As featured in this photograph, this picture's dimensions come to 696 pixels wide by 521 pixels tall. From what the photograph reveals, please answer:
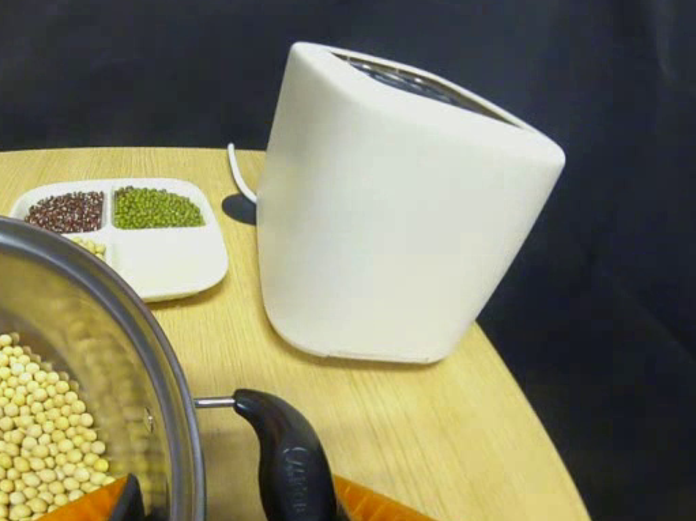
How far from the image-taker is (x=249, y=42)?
1.422ft

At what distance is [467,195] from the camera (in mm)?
174

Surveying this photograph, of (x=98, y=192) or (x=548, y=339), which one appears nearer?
(x=98, y=192)

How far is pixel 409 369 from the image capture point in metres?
0.240

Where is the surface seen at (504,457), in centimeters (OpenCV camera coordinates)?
(9.2, 11.4, 20.3)

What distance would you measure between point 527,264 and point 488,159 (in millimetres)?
447

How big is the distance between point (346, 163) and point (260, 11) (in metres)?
0.380

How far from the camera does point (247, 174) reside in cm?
41.6

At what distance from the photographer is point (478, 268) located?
19.9 cm

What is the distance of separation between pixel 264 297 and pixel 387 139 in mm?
123

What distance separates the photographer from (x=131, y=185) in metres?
0.315

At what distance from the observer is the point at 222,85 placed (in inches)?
17.91

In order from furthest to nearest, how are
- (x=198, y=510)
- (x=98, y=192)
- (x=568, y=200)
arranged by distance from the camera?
(x=568, y=200)
(x=98, y=192)
(x=198, y=510)

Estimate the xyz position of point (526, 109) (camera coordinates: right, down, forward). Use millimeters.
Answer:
(260, -233, 536)

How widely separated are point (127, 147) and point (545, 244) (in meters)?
0.544

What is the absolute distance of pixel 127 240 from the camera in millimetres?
244

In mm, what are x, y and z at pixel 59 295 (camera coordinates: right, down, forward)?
(-111, 14, 140)

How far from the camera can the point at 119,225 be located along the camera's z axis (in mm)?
262

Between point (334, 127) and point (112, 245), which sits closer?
point (334, 127)

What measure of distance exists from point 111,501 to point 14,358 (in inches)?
4.08

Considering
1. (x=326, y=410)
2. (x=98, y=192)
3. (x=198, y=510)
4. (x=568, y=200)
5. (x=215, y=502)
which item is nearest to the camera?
(x=198, y=510)

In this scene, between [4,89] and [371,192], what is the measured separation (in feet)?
1.520

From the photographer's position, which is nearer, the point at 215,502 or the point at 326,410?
the point at 215,502
